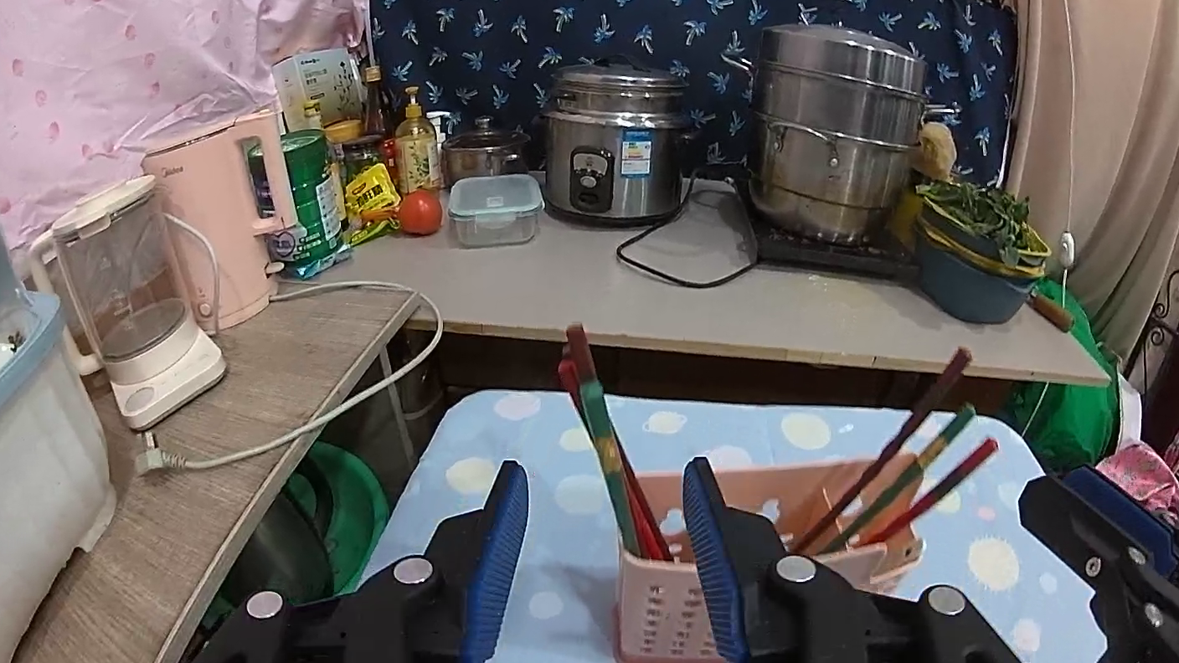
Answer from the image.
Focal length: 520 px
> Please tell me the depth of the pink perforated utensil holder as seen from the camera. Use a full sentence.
The estimated depth of the pink perforated utensil holder from the camera is 248 mm.
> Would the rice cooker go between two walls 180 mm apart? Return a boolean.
false
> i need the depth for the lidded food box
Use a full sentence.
The range from the camera to the lidded food box is 752 mm.
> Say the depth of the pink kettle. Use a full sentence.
Seen from the camera, the pink kettle lies at a depth of 479 mm.
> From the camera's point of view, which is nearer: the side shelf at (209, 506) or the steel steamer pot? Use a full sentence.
Of the side shelf and the steel steamer pot, the shallower in depth is the side shelf.
